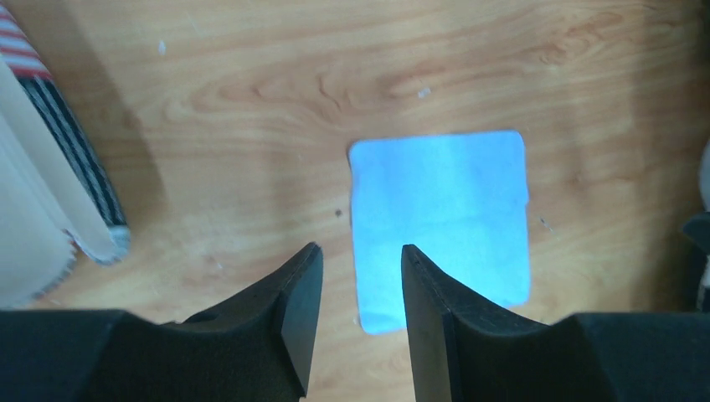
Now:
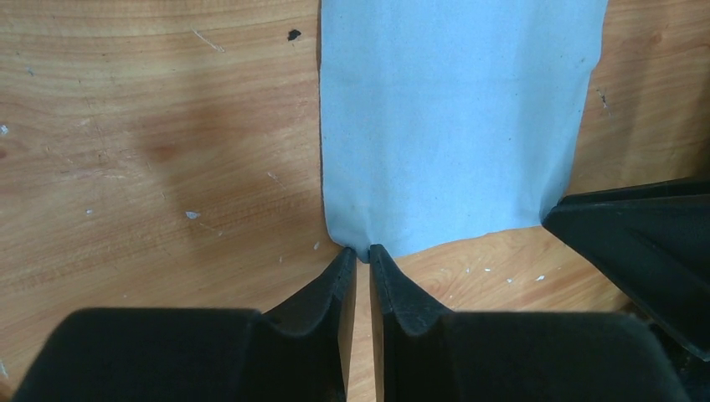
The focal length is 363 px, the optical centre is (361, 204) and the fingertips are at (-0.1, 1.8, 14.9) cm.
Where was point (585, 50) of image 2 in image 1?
[517, 195]
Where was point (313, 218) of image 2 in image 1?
[352, 306]
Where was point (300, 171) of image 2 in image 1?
[343, 279]
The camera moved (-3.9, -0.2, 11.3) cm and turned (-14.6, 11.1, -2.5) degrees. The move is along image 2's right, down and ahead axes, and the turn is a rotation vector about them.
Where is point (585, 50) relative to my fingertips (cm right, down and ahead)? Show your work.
Same point in image 1: (517, 195)
Lens distortion: small
Without the rotation = (517, 195) rotated by (14.6, -11.1, 2.5) degrees = (445, 108)
Parallax in x = 445 − 585 = -140 px
Pixels from centre = 445 − 361 = 84 px
Depth = (focal length × move right − pixels from centre × move ahead) / parallax = (363 × (-3.9) − 84 × 11.3) / (-140) = (-1415.7 − 949.2) / (-140) = -2364.9 / (-140) = 16.9 cm
Right of the camera ≈ 10.6 cm
Down from the camera ≈ -7.3 cm
Offset = (right, down, depth) − fingertips = (10.6, -7.3, 16.9) − (-0.1, 1.8, 14.9) = (10.7, -9.1, 2.0) cm
Would closing now pinch that exact spot? no
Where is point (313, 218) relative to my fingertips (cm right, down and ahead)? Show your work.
Same point in image 1: (352, 306)
Lens distortion: small
Without the rotation = (352, 306) rotated by (14.6, -11.1, 2.5) degrees = (279, 210)
Parallax in x = 279 − 313 = -34 px
Pixels from centre = 279 − 361 = -82 px
Depth = (focal length × move right − pixels from centre × move ahead) / parallax = (363 × (-3.9) − (-82) × 11.3) / (-34) = (-1415.7 − (-926.6)) / (-34) = -489.1 / (-34) = 14.4 cm
Right of the camera = (x − centre x) × depth / focal length = (313 − 361) × 14.4 / 363 = -1.9 cm
Down from the camera = (y − centre y) × depth / focal length = (218 − 204) × 14.4 / 363 = 0.6 cm
Offset = (right, down, depth) − fingertips = (-1.9, 0.6, 14.4) − (-0.1, 1.8, 14.9) = (-1.8, -1.2, -0.5) cm
Would closing now pinch that exact spot? maybe
